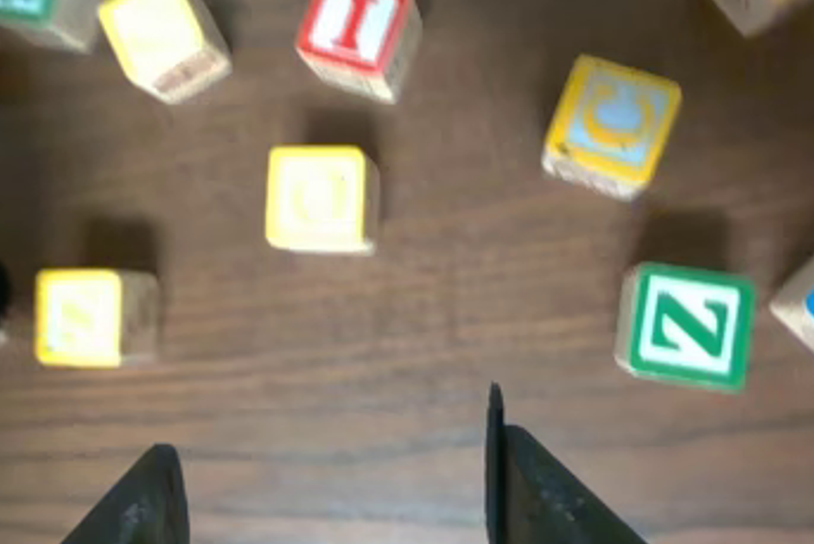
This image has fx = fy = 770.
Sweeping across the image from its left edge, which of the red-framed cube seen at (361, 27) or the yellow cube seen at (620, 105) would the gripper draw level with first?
the red-framed cube
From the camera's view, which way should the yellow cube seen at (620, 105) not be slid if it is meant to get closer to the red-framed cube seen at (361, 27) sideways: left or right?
right
